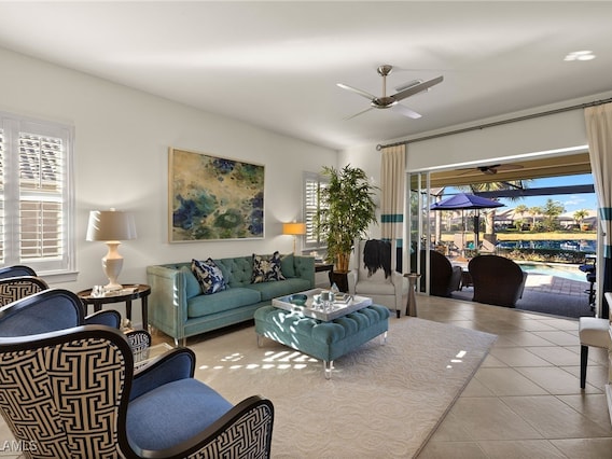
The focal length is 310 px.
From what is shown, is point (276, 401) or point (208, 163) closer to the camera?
point (276, 401)

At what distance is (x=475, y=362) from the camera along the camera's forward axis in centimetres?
296

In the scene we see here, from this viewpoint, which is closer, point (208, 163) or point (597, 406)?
point (597, 406)

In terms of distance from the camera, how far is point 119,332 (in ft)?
2.81

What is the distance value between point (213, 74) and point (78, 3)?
1.28m

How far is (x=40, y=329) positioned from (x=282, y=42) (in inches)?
106

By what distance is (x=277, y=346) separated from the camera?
3376 mm

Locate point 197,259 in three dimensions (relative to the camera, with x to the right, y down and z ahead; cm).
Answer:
(-155, 42, 438)

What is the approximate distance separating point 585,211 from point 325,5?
26.5 feet

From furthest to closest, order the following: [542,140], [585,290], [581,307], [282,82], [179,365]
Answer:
[585,290] > [581,307] > [542,140] > [282,82] > [179,365]

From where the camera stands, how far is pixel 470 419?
2.12 meters

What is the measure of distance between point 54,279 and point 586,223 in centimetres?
998

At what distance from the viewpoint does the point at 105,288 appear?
3128 millimetres

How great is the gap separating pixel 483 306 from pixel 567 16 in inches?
158

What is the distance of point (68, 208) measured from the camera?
127 inches

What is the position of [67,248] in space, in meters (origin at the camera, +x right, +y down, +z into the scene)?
(-2.50, 0.20, 3.22)

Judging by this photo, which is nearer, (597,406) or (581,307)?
(597,406)

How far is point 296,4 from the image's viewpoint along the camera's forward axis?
226cm

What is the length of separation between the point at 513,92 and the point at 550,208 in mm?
5336

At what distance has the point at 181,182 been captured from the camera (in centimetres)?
414

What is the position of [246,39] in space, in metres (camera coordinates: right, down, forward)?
(-0.52, -1.67, 2.69)

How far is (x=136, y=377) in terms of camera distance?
1516 millimetres

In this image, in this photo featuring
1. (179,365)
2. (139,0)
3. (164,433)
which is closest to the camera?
(164,433)
